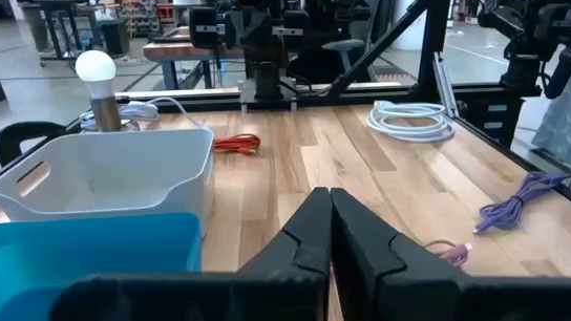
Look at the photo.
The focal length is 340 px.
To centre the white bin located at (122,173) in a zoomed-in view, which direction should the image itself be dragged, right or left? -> right
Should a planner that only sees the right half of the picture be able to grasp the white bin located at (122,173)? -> no
